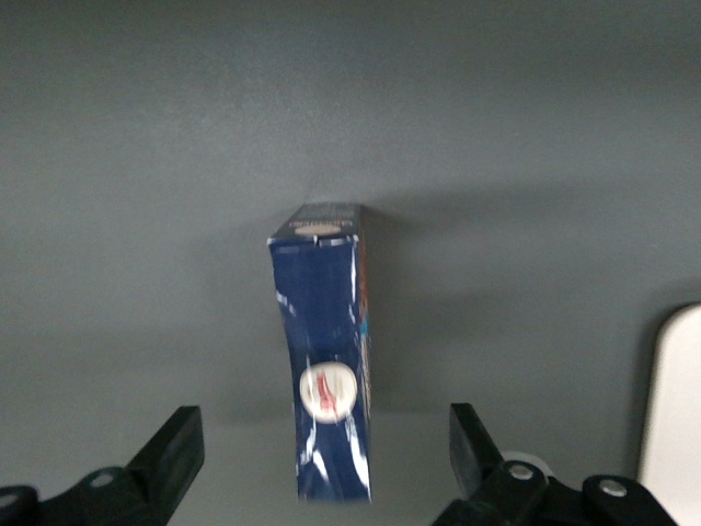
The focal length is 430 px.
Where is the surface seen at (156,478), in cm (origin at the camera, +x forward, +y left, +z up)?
(11.5, 5.4, -5.7)

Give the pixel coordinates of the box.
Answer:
(324, 362)

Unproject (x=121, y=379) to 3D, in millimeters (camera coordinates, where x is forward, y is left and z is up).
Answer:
(283, 156, -74)

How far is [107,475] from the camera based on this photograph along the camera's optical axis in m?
0.105

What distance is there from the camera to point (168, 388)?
282 mm

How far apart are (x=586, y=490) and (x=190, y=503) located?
29.0cm

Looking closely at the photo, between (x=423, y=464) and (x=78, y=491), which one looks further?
(x=423, y=464)

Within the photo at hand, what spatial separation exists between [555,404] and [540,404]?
0.033 ft

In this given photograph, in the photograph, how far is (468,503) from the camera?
86 millimetres

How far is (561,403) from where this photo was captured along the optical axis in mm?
282

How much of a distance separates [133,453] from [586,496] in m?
0.296

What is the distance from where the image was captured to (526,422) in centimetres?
28.5

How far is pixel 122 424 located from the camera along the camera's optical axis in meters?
0.289

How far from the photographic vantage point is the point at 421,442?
0.960 feet

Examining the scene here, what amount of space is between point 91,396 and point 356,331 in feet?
0.795

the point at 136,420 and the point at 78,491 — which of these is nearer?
the point at 78,491

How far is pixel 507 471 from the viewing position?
0.102 m
